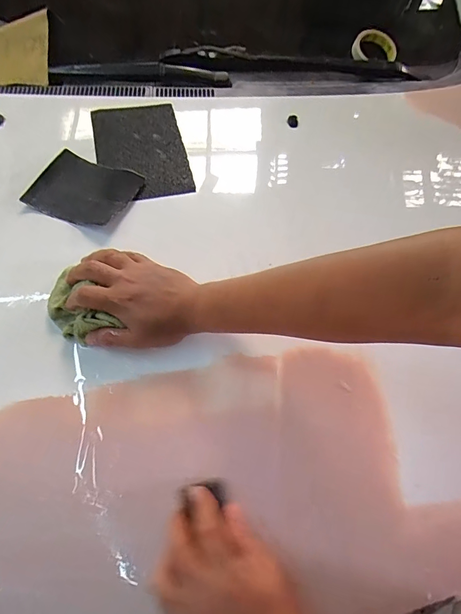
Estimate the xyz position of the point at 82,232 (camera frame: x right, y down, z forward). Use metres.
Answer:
(-0.205, -0.104, 0.527)

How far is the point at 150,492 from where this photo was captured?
389 mm

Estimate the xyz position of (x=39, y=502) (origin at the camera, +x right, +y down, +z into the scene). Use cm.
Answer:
(-19.0, 19.5, 37.7)

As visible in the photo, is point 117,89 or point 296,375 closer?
point 296,375

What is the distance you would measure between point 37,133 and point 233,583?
26.98 inches

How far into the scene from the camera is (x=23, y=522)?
1.213ft

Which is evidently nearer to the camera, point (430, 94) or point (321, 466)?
point (321, 466)

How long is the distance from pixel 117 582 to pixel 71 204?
465 millimetres

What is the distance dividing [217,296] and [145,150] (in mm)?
349

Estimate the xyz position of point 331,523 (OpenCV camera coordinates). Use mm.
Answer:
(106, 227, 398)

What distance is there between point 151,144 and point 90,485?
1.662 ft

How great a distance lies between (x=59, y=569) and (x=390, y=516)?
339 millimetres

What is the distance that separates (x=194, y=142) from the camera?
212.0cm

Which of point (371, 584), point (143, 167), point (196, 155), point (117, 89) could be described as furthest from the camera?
point (196, 155)

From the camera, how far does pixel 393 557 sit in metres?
0.404

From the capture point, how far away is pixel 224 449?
405 mm

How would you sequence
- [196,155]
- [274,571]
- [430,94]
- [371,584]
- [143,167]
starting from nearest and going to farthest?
1. [274,571]
2. [371,584]
3. [143,167]
4. [430,94]
5. [196,155]

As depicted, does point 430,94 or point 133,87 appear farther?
point 430,94

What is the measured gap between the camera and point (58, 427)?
406mm

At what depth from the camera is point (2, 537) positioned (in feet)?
1.195

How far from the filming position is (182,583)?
32.0cm

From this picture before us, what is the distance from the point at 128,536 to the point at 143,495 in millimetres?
38

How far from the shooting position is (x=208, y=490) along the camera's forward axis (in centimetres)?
36.5
